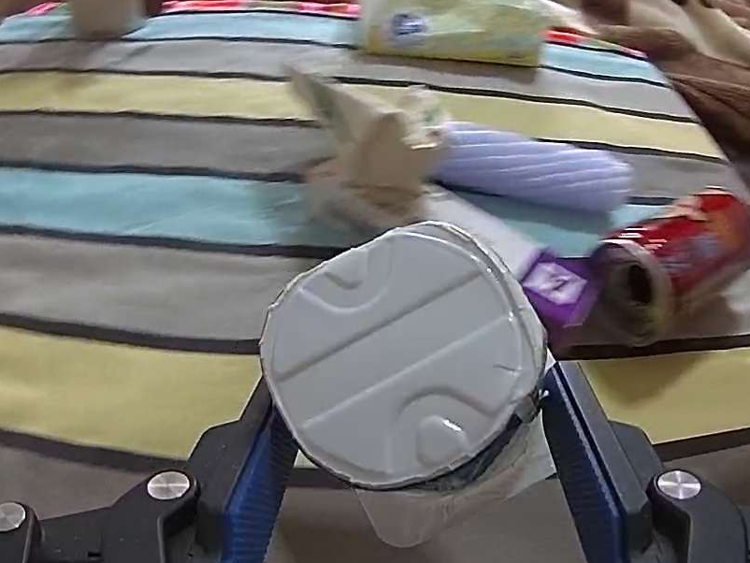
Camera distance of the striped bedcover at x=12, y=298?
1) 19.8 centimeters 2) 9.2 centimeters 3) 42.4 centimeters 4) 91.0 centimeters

1

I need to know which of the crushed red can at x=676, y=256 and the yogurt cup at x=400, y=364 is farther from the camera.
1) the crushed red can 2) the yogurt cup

1

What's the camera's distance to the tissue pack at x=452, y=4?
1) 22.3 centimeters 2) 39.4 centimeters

2

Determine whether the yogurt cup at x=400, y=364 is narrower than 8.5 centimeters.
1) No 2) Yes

2

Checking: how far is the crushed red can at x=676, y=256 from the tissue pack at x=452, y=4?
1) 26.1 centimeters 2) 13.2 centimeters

1

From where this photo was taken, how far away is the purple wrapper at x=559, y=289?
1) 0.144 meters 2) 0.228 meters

2

